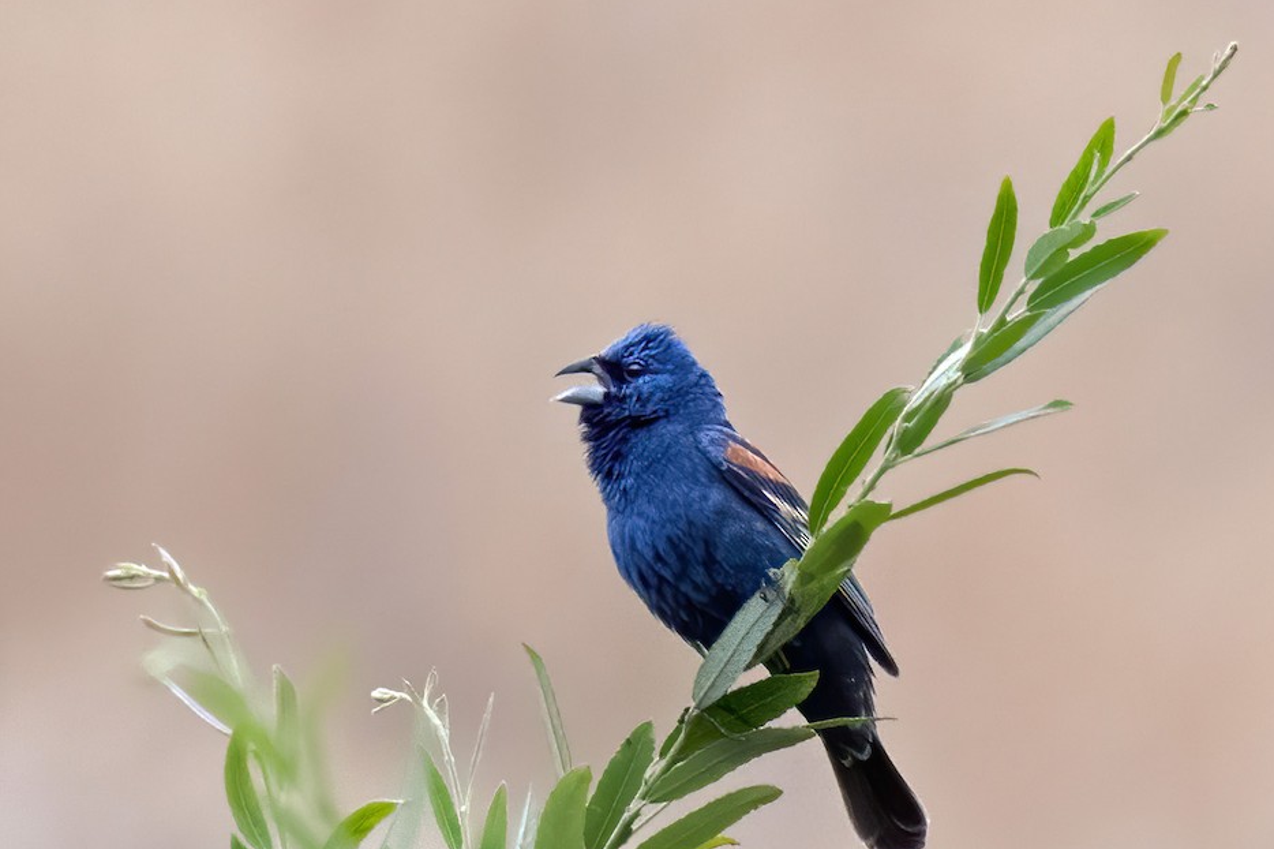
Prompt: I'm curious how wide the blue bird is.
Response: That'd be about 0.046 metres.

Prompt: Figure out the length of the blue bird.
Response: It measures roughly 0.146 metres.

